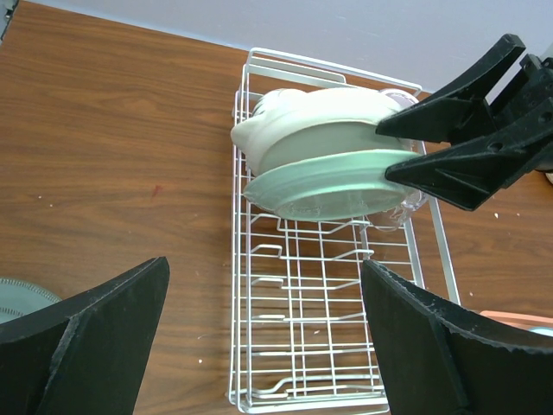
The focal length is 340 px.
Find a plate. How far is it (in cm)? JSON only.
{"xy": [295, 125], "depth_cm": 31.0}
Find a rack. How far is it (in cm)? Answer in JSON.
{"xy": [302, 350], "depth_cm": 42.4}
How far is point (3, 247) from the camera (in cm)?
37.6
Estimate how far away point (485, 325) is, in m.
0.077
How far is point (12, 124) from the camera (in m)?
0.431
